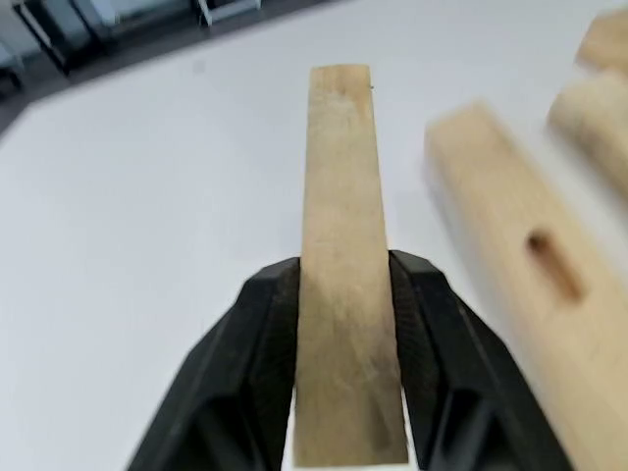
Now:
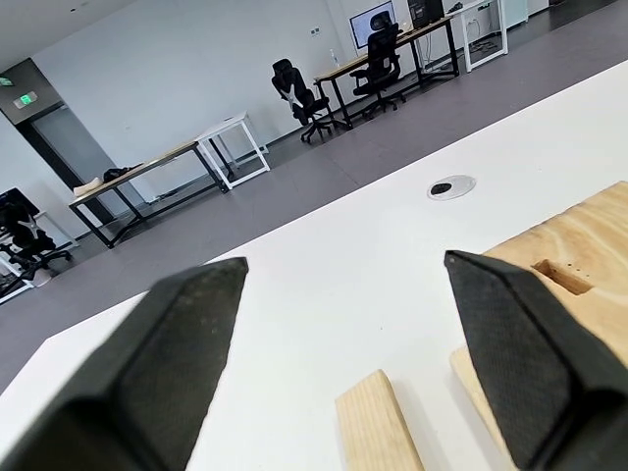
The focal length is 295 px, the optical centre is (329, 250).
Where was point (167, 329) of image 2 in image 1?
on the gripper
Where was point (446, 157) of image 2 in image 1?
out of view
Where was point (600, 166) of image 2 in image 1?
out of view
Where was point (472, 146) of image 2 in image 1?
out of view
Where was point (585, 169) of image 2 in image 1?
out of view
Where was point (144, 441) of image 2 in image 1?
on the gripper
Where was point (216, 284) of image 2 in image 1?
on the gripper
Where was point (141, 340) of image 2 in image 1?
on the gripper
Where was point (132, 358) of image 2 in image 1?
on the gripper
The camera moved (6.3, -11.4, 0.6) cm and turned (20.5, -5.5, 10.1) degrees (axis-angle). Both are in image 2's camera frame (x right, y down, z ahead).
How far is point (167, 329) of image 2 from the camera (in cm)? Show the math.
In image 1: it moves with the camera, so can't triangulate
Estimated depth ≈ 5.8 cm
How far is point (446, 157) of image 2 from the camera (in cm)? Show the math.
In image 1: out of view, so can't triangulate
Estimated depth ≈ 48.2 cm
